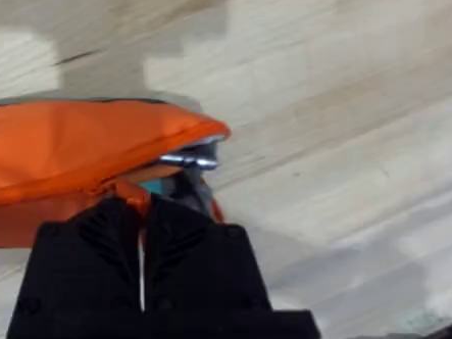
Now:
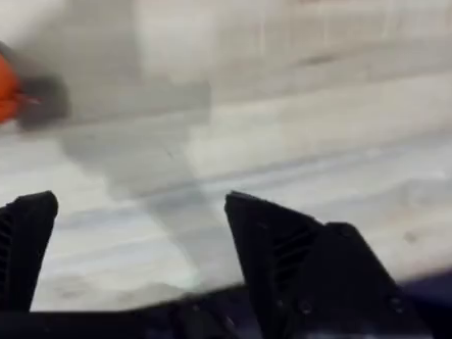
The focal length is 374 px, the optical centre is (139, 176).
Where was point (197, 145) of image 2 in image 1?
[416, 155]
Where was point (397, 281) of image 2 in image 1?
out of view
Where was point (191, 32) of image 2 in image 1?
[399, 22]
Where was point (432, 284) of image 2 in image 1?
out of view
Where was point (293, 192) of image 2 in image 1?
out of view
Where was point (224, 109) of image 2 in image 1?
[445, 104]
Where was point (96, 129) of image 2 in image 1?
[300, 163]
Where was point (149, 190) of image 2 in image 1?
[365, 222]
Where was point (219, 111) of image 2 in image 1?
[439, 108]
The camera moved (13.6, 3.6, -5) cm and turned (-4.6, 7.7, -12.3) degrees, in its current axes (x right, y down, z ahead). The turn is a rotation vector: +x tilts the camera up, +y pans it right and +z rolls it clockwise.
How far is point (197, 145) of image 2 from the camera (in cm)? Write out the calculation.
In image 1: (416, 155)
Lens distortion: small
Corrected for the turn = (416, 155) rotated by (4.6, -7.7, 12.3) degrees = (347, 178)
Shift in x = 347 - 197 = 150 px
Pixels from centre = 347 - 139 = 208 px
Depth = (focal length * move right - pixels from centre * move ahead) / shift = (374 * 13.6 - 208 * (-5)) / 150 = (5086.4 - (-1040)) / 150 = 6126.4 / 150 = 40.8 cm
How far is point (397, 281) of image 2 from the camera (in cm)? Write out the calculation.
In image 1: out of view, so can't triangulate
Depth: about 57.1 cm
